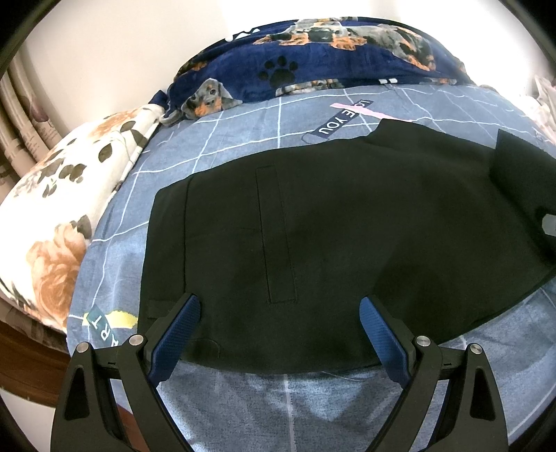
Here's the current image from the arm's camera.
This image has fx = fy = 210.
[INFO] true distance the bed sheet at (242, 122) to the black pants at (330, 235) (meters): 0.282
[INFO] sensor-to-black pants at (330, 235) distance (meters): 0.143
[INFO] farther from viewpoint the surface at (167, 263) vs the bed sheet at (242, 122): bed sheet at (242, 122)
[INFO] true distance the surface at (182, 148) to the surface at (188, 227) (meters): 0.239
[INFO] Euclidean the surface at (265, 264)–the surface at (213, 206) (meters): 0.066
[INFO] measured depth of the surface at (170, 279) (meters): 0.144
